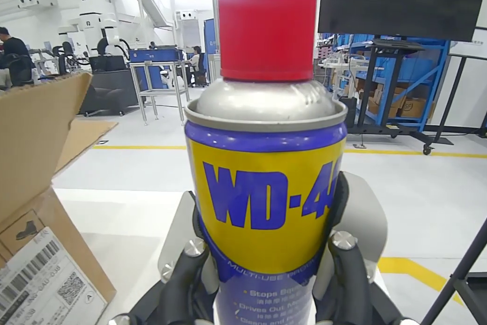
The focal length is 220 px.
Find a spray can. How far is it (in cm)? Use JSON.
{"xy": [266, 133], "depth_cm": 6.3}
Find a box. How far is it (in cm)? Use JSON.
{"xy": [45, 290], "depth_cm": 17.8}
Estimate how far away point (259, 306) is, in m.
0.10
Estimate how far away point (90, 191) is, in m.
0.46
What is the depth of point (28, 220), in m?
0.16
